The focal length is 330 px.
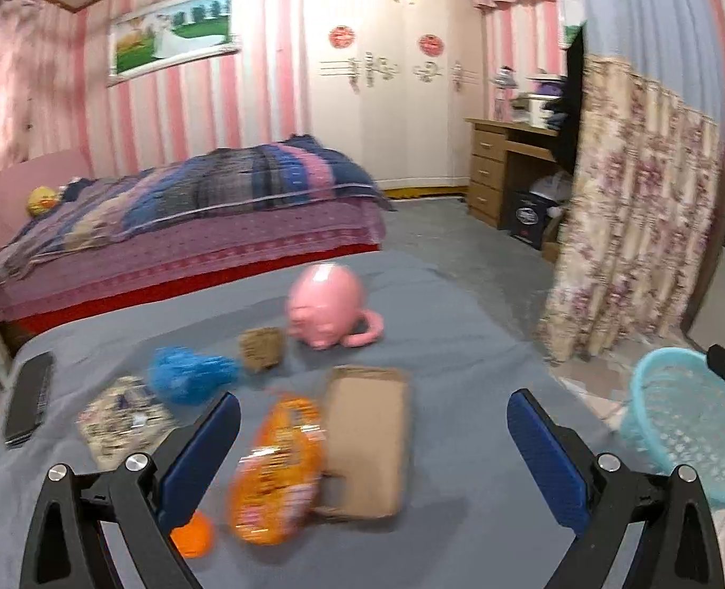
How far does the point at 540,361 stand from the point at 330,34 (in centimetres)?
262.6

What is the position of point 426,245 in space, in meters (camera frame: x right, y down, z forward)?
(0.368, -0.282, 1.847)

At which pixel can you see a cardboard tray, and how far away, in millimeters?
(370, 437), 251 millimeters

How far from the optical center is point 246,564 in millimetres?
157

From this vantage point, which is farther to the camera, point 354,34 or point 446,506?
point 354,34

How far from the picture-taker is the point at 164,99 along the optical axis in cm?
219.8

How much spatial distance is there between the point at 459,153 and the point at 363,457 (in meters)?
2.94

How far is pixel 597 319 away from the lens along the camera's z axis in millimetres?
862

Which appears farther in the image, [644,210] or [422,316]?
[644,210]

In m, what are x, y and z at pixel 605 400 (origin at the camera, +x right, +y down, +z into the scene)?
(0.779, 0.335, 0.799)

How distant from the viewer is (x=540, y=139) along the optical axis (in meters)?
1.57

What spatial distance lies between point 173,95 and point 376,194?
251.3cm

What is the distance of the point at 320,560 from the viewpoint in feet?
0.54

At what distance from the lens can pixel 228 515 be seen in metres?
0.19

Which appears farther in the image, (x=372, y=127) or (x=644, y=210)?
(x=372, y=127)

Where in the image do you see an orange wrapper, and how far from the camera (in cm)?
(277,478), 20.9 cm

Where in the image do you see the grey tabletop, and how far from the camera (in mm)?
[424,574], 152 mm

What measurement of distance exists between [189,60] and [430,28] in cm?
213.3

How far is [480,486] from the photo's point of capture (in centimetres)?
20.7

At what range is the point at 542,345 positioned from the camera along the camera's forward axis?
3.333ft
